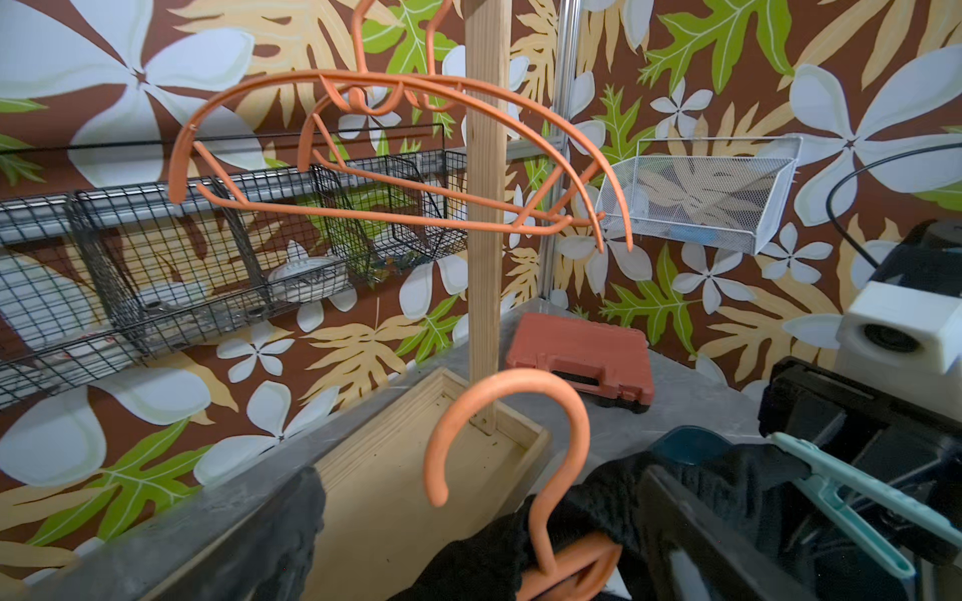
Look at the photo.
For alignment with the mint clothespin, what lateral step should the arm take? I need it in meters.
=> 0.166m to the right
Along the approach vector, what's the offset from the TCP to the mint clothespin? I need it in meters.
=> 0.043m
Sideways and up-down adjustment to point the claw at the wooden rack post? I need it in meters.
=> 0.005m to the right and 0.059m up
